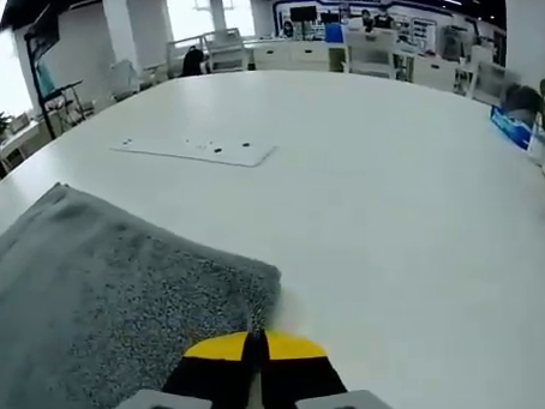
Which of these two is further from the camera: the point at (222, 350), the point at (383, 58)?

point at (383, 58)

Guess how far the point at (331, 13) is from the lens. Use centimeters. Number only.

448

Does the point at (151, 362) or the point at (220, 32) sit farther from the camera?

point at (220, 32)

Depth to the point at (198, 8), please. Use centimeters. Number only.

427

